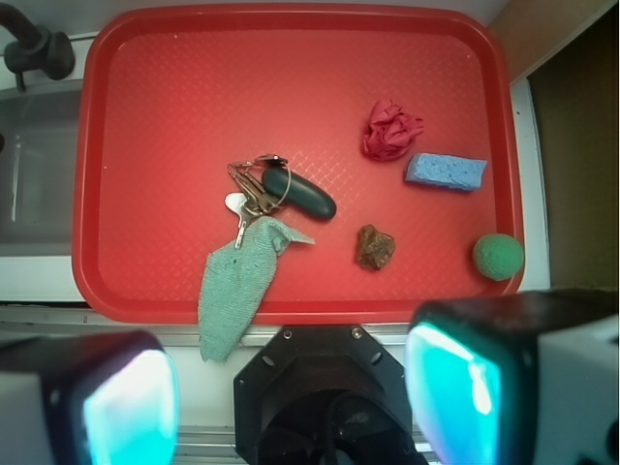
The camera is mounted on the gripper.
**Question:** distance camera the sponge at (446, 171)
**Answer:** 276 mm

**Question:** distance camera the spot at (99, 213)
**Answer:** 280 mm

**Question:** distance camera the wad at (390, 130)
**Answer:** 277 mm

**Question:** distance camera the spot at (467, 139)
**Answer:** 298 mm

**Question:** distance camera the spot at (364, 123)
**Answer:** 296 mm

**Question:** distance camera the spot at (489, 208)
**Answer:** 292 mm

